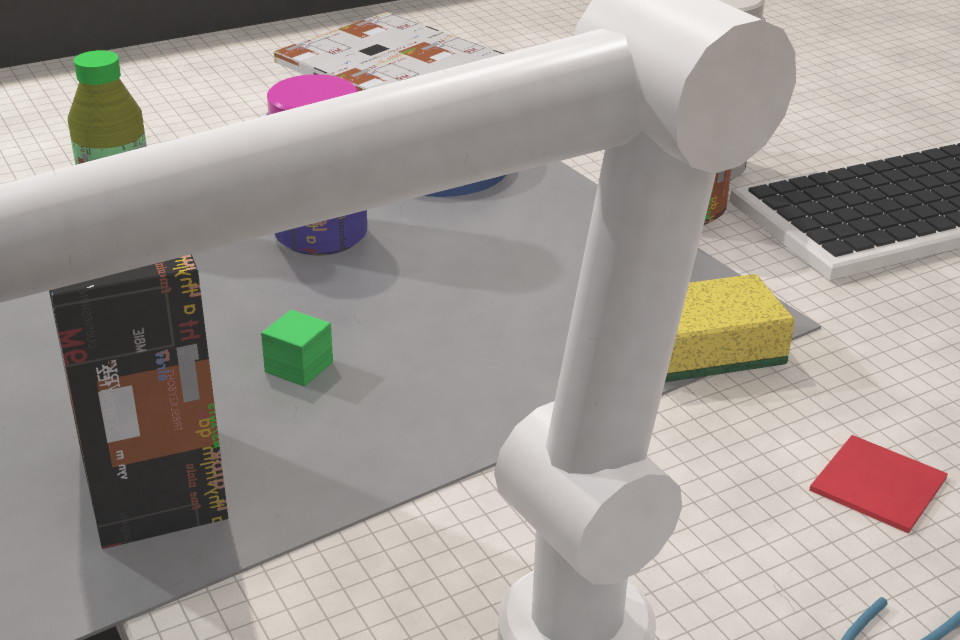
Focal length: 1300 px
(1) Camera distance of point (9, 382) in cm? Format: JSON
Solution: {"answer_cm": 82}
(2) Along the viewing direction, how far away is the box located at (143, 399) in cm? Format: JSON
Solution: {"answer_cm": 65}
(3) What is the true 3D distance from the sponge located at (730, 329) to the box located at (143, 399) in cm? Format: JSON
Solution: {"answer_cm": 37}
